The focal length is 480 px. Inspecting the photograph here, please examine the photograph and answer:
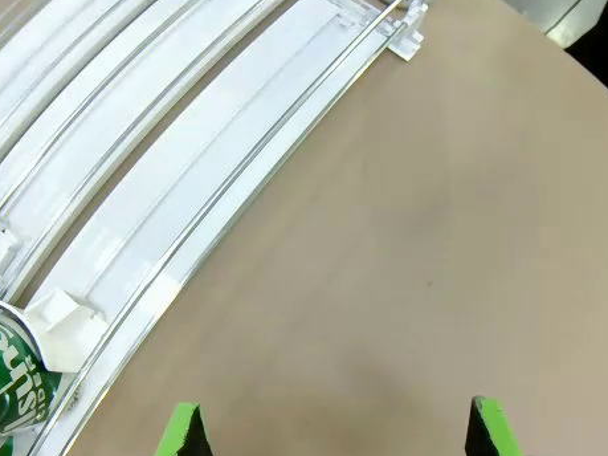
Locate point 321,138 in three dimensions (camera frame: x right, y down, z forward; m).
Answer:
(0.010, -0.052, 0.277)

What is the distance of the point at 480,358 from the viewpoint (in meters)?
0.251

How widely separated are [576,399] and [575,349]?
0.105 feet

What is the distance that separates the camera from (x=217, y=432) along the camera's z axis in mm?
231

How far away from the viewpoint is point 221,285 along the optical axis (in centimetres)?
25.1

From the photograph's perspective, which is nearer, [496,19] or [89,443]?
[89,443]

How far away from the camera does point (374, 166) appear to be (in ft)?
0.903

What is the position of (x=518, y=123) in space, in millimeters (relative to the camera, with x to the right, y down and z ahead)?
(141, -71, 292)

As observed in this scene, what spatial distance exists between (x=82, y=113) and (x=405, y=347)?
234 mm

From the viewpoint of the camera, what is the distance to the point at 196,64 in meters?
0.279

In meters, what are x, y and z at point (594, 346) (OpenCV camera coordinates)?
(0.183, 0.074, 0.258)

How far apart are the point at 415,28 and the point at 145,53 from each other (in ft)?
0.560

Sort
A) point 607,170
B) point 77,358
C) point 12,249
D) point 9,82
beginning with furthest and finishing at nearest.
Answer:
1. point 607,170
2. point 9,82
3. point 12,249
4. point 77,358

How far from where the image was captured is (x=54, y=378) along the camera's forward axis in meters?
0.185

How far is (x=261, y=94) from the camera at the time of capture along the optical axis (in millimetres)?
277

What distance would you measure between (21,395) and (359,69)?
0.822 feet

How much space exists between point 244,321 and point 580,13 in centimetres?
191.9

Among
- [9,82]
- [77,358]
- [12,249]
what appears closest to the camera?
[77,358]

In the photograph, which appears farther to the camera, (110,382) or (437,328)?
(437,328)

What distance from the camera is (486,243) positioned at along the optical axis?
0.269m

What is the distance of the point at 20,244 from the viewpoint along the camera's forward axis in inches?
9.49

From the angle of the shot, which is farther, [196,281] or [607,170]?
[607,170]

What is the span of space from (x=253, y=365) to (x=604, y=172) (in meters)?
0.267
